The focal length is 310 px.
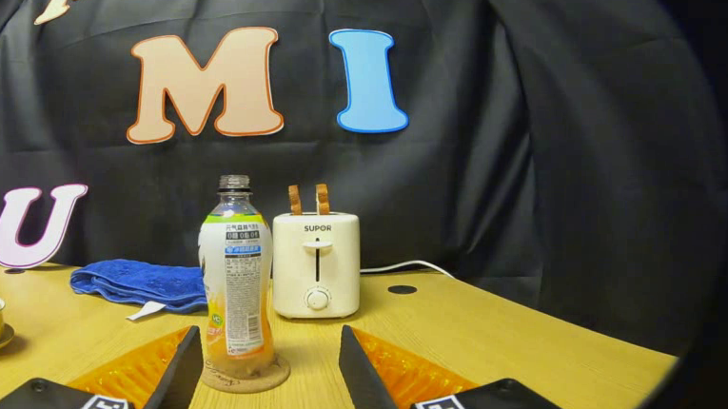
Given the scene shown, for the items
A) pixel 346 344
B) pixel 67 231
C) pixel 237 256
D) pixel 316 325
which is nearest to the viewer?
pixel 346 344

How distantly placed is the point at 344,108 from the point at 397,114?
0.132 metres

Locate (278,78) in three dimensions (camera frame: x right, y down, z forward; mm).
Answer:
(-199, -364, 692)

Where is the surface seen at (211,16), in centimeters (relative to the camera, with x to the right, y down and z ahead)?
(-39.4, -63.2, 65.3)

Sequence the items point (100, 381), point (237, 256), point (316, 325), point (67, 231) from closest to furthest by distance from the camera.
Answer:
point (100, 381) < point (237, 256) < point (316, 325) < point (67, 231)

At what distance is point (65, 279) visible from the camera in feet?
1.421

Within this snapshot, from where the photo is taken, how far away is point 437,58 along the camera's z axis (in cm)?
77.0

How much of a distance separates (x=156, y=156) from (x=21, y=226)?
0.559 metres

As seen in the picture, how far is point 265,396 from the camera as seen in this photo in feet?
0.736

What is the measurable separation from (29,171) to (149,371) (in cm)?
100.9

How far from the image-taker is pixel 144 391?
0.068 meters

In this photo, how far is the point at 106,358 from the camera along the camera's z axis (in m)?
0.211

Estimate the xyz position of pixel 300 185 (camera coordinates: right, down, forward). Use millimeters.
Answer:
(-149, -52, 710)

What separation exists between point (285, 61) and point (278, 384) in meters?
0.779

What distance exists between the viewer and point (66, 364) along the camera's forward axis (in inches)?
6.46

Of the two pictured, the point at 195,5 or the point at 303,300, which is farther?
the point at 195,5

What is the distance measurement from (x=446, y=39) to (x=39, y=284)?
1.283 meters

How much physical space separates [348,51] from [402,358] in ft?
2.614

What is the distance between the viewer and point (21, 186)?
1.581ft

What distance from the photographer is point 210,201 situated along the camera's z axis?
674 mm

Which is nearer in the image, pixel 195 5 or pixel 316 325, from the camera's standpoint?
pixel 316 325

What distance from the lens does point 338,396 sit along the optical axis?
0.237 m

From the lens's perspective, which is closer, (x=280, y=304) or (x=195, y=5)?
(x=280, y=304)
